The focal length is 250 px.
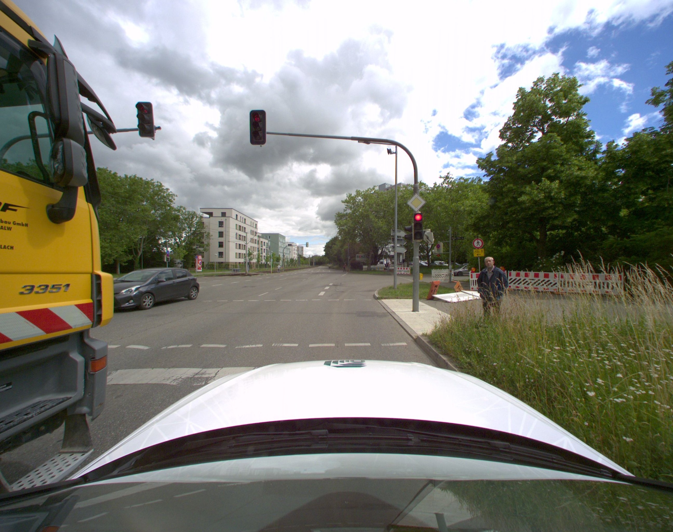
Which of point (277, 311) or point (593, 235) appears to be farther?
point (593, 235)

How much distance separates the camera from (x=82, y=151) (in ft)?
4.43

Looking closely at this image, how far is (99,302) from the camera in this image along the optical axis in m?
1.66

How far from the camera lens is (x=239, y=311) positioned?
27.8 feet

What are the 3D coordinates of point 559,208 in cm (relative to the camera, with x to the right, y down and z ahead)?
(1055, -268, 1218)

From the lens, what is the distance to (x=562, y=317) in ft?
12.8

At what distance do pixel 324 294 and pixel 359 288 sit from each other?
3.25 m

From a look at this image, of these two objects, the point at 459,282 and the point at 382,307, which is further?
the point at 459,282

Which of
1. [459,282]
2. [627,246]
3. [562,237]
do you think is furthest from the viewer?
[562,237]

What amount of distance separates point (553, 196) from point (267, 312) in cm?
1411

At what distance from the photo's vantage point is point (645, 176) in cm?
1098

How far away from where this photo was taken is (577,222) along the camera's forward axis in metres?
14.9

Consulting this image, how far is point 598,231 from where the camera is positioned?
571 inches

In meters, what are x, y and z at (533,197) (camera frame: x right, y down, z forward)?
(9.31, -3.22, 12.19)

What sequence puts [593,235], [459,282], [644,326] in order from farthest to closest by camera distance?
[593,235], [459,282], [644,326]

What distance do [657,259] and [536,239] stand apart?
8662mm

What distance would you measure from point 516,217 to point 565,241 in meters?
3.17

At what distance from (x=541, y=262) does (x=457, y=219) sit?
20.7m

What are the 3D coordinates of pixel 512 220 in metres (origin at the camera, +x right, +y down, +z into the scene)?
(11.38, -2.88, 16.78)

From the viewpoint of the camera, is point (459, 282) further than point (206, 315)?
Yes

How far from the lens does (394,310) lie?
8043mm

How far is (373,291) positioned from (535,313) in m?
10.2

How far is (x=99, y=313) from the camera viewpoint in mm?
1696
